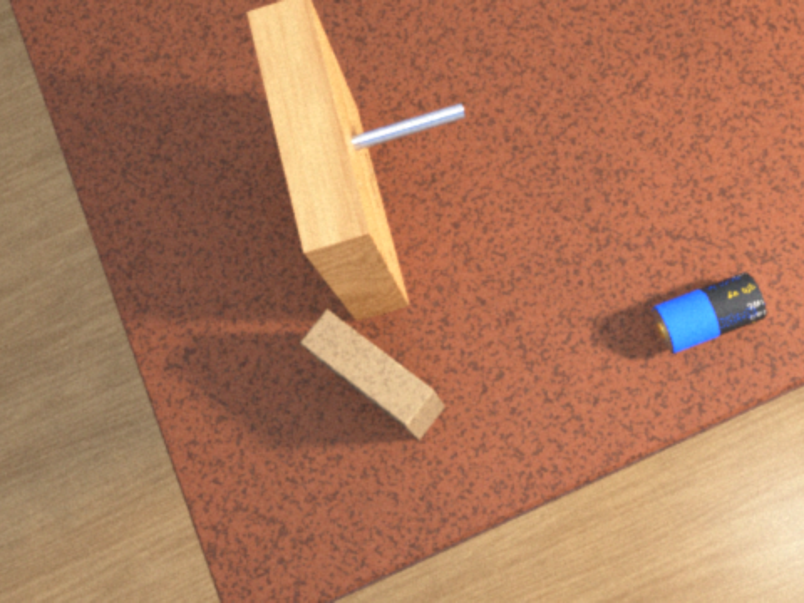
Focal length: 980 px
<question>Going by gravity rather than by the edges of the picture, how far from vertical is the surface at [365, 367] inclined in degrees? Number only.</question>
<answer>90</answer>
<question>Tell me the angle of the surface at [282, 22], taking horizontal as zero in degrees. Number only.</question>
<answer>0</answer>
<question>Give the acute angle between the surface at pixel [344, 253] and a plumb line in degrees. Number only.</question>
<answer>0</answer>
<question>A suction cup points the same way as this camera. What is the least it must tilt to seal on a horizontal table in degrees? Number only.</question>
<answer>18</answer>
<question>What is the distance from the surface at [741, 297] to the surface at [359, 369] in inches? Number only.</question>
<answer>7.6</answer>
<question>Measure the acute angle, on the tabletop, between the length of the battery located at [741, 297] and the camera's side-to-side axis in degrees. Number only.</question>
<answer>20</answer>
